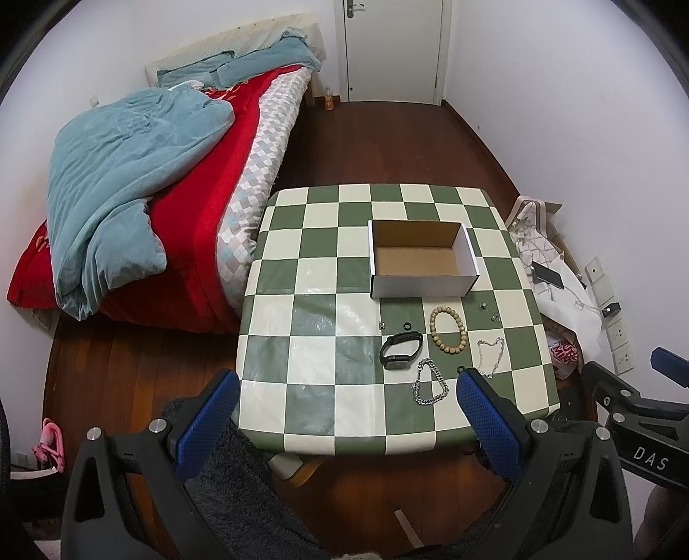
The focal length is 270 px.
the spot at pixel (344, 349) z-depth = 41.9 centimeters
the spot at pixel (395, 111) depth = 182.9 centimeters
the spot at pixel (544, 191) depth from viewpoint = 93.2 centimeters
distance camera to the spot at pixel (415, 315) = 44.4 centimeters
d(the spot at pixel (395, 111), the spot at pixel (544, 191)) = 147.9 centimeters
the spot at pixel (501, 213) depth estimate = 118.8 centimeters
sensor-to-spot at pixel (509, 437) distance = 6.3 centimeters
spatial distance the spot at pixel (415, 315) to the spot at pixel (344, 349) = 13.6 centimeters
